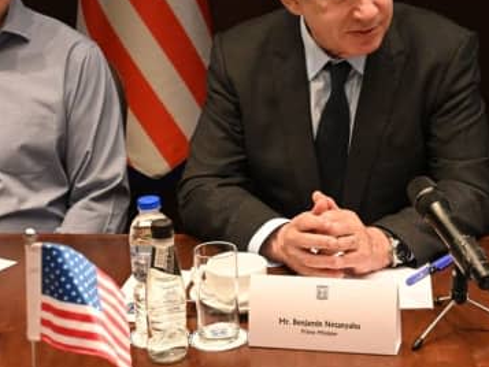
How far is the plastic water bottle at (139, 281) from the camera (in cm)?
193.9
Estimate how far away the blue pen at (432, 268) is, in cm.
211.1
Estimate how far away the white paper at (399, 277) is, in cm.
206.1
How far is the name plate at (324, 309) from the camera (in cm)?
184.8
